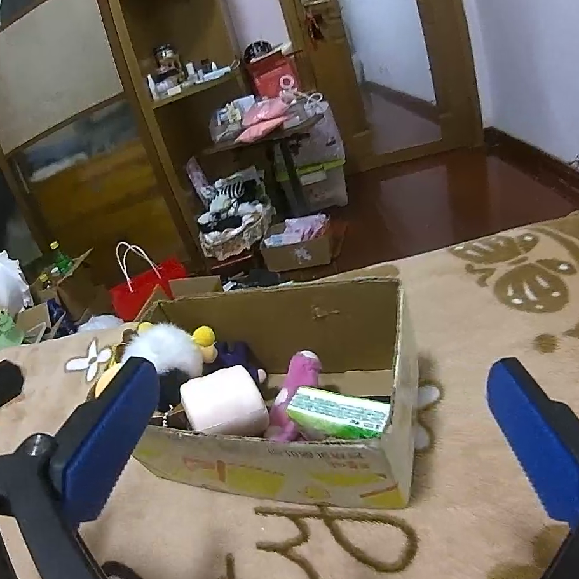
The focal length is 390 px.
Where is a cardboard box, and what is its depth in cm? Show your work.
Location: (316, 252)
Edges: (264, 261), (332, 243)
Span in pixels = √((332 − 264)² + (261 − 243)²) = 70 px
True span ≈ 24.9 cm
Distance from the camera = focal length × true span / span in pixels = 390 × 24.9 / 70 = 138.7 cm
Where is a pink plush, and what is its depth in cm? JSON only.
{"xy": [305, 366], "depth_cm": 31.5}
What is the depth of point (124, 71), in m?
1.136
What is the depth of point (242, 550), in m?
0.232
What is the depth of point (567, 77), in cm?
121.4
